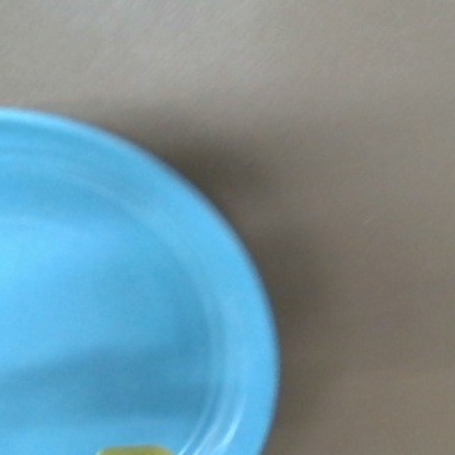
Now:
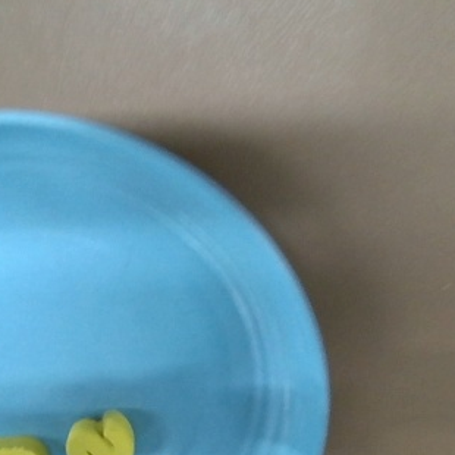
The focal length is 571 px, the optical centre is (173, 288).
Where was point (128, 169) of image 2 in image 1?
[66, 148]
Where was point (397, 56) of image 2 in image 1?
[290, 18]
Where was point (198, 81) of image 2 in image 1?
[119, 63]
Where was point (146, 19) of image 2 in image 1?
[63, 13]
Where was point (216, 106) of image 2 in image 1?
[138, 83]
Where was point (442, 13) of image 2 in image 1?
out of view
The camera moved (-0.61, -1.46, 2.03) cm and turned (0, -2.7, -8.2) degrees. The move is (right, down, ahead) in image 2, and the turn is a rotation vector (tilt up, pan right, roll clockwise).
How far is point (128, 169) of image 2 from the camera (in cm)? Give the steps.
Same point in image 1: (66, 148)
Lens distortion: small
With the camera's turn undone = (66, 148) rotated by (0, 2.7, 8.2) degrees = (114, 137)
Parallax in y = 137 - 169 = -32 px
Pixels from centre = 137 - 288 = -151 px
Depth = (focal length · move down - pixels from centre · move ahead) / parallax = (571 · (-1.46) - (-151) · 2.03) / (-32) = (-833.66 - (-306.53)) / (-32) = -527.13 / (-32) = 16.5 cm
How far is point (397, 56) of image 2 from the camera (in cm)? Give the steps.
Same point in image 1: (290, 18)
Lens distortion: small
With the camera's turn undone = (290, 18) rotated by (0, 2.7, 8.2) degrees = (356, 36)
Parallax in x = 356 - 397 = -41 px
Pixels from centre = 356 - 173 = 183 px
Depth = (focal length · move right - pixels from centre · move ahead) / parallax = (571 · (-0.61) - 183 · 2.03) / (-41) = (-348.31 - 371.49) / (-41) = -719.8 / (-41) = 17.6 cm
